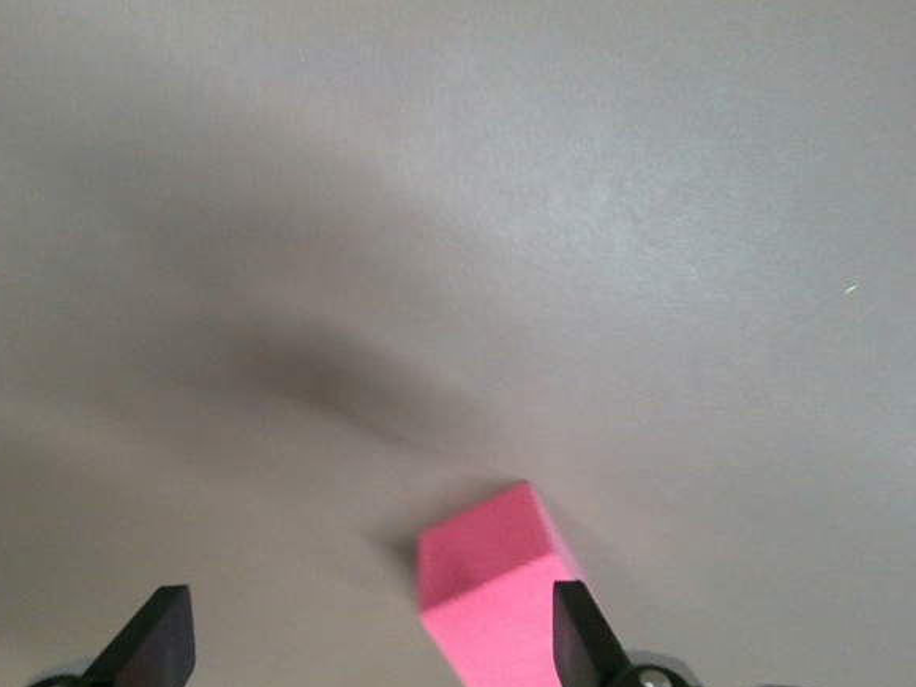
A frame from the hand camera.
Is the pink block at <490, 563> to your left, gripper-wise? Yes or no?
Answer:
no
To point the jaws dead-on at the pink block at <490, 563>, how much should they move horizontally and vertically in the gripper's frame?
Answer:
right by 1.6 inches, then down by 0.9 inches
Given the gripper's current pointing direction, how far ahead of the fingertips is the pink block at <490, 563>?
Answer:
2.7 inches
